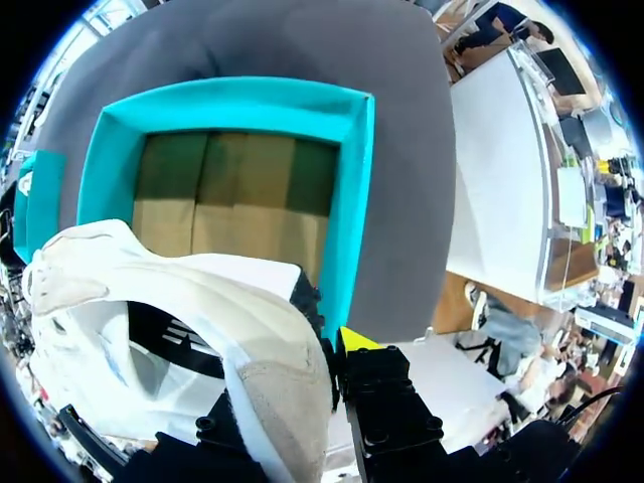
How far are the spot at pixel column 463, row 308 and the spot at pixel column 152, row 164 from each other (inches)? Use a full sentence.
Measured in 3D, the distance from the spot at pixel column 463, row 308 to the spot at pixel column 152, row 164 is 71.5 inches.
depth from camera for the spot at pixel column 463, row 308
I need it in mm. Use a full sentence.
From the viewpoint of this photo, the spot at pixel column 463, row 308 is 1292 millimetres away.
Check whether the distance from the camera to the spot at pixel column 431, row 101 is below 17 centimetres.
no
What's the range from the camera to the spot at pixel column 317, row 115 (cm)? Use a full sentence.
From the viewpoint of this photo, the spot at pixel column 317, row 115 is 22.2 centimetres away.
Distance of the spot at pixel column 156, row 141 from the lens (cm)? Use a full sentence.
The spot at pixel column 156, row 141 appears at a camera distance of 26.2 centimetres.
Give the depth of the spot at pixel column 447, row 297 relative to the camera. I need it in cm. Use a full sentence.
The spot at pixel column 447, row 297 sits 125.3 centimetres from the camera.
